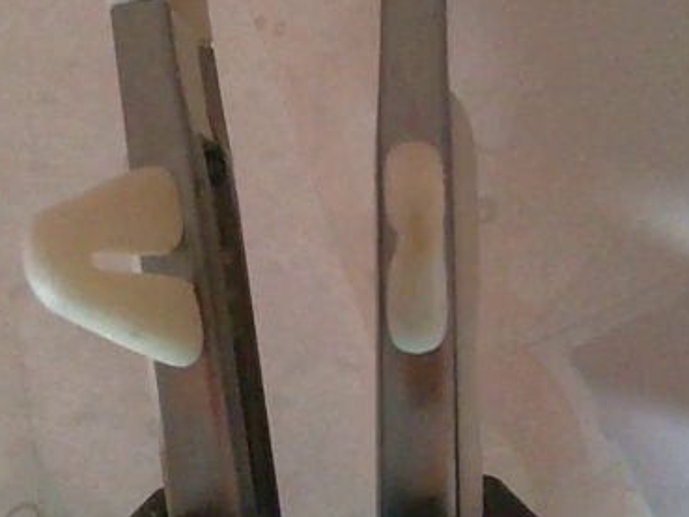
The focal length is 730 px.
pixel (421, 17) camera distance: 8.4 centimetres
pixel (624, 243) depth (from camera): 13.0 centimetres
pixel (417, 456) z distance from camera: 7.7 centimetres
pixel (202, 172) depth estimate: 8.1 centimetres
viewer distance to pixel (221, 176): 8.4 centimetres
